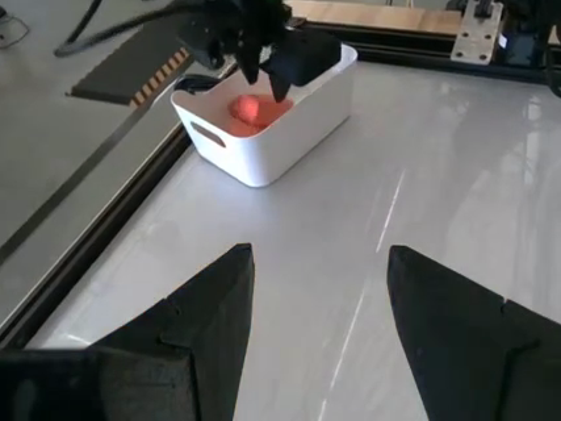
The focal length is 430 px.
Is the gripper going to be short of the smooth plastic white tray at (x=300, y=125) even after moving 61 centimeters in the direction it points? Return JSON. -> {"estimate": false}
